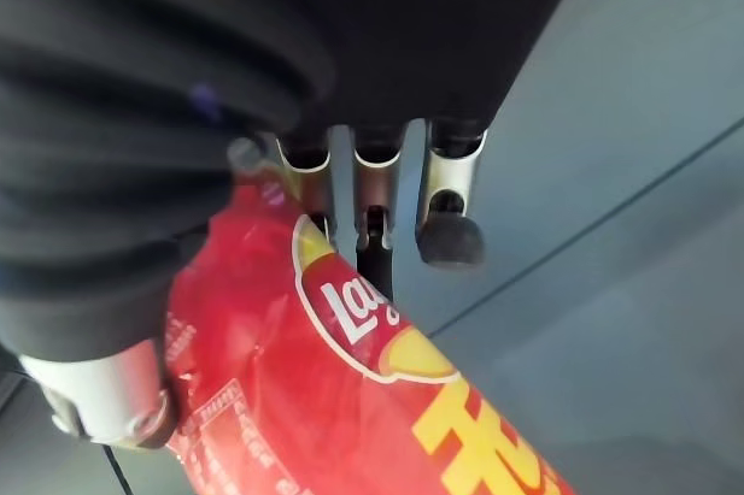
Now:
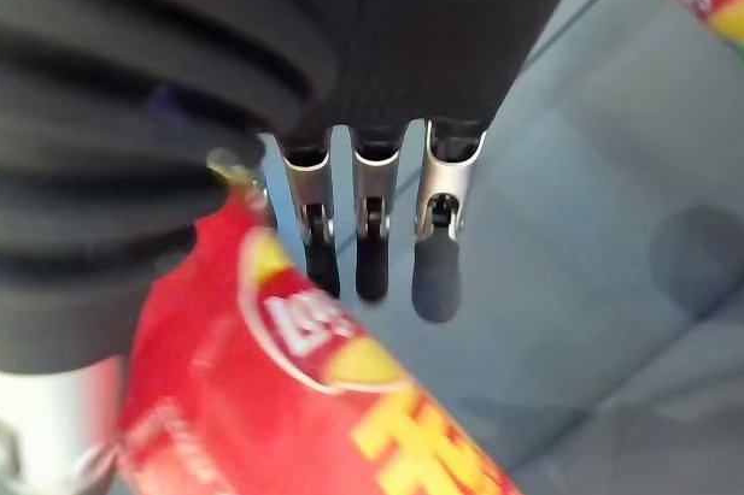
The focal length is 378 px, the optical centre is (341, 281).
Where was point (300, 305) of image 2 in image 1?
moved
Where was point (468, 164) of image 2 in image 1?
on the gripper
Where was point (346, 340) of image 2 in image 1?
moved
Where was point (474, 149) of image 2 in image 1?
on the gripper
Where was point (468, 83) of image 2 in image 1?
on the gripper
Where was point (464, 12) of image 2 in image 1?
on the gripper
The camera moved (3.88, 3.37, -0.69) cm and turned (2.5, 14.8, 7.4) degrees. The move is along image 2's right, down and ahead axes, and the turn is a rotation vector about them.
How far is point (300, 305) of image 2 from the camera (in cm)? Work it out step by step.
Same point in image 1: it moved, so can't triangulate
Depth by eye ≈ 10.5 cm
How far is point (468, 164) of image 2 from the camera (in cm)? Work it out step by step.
Same point in image 1: it moves with the camera, so can't triangulate
Depth by eye ≈ 11.9 cm
